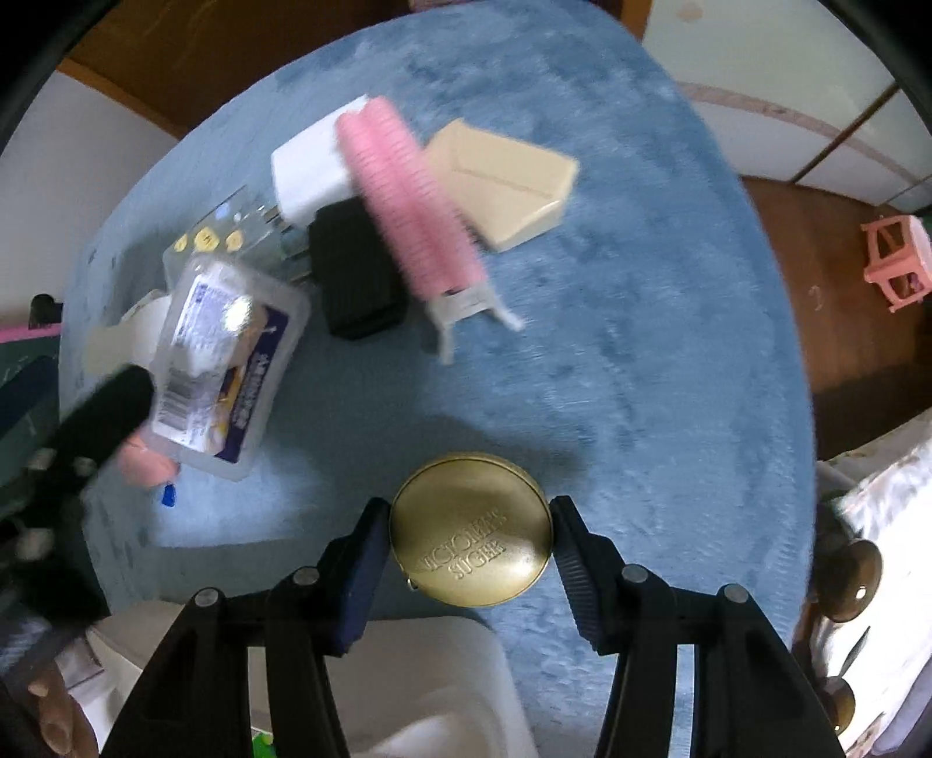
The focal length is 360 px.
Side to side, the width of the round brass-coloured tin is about 0.050 m.
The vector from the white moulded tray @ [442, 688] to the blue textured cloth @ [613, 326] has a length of 0.139 m.
